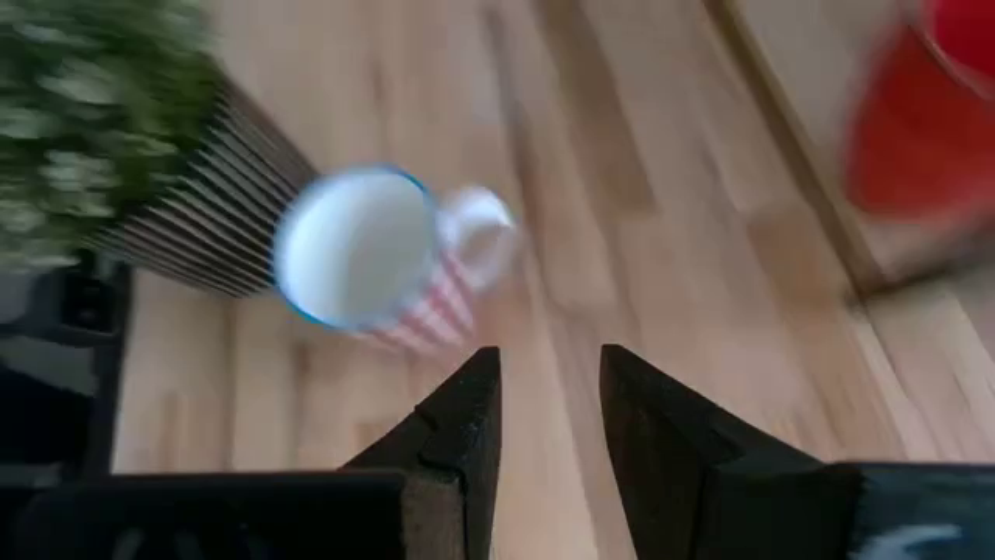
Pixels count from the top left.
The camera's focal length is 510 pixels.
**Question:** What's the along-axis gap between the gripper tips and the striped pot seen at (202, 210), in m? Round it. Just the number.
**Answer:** 0.18

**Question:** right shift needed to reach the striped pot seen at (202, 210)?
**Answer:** No.

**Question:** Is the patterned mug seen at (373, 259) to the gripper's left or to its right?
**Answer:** left

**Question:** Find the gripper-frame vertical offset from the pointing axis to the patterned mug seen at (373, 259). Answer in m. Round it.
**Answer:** down by 0.03

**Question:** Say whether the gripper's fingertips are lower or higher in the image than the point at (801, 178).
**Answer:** Lower.

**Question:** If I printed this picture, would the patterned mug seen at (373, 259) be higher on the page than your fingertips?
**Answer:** Yes.

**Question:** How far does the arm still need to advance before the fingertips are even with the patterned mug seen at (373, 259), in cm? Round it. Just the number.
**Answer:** 17

